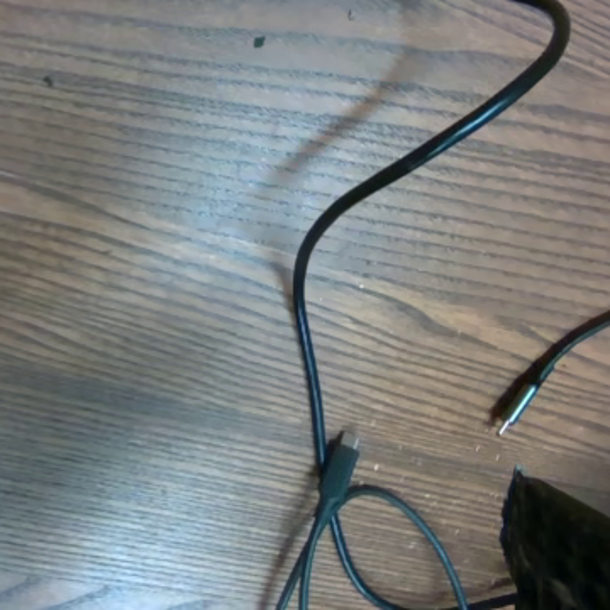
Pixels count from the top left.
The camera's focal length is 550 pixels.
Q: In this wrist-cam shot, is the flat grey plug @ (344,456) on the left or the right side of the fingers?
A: right
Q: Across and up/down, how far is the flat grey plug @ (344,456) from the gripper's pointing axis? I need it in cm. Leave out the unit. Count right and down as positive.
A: +4.6, +10.2
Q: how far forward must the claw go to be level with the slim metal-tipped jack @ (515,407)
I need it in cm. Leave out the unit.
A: 14.8
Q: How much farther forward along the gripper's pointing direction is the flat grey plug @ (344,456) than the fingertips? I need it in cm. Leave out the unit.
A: 12.7
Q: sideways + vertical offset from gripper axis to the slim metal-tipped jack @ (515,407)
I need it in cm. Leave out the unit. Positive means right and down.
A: +13.2, +9.0
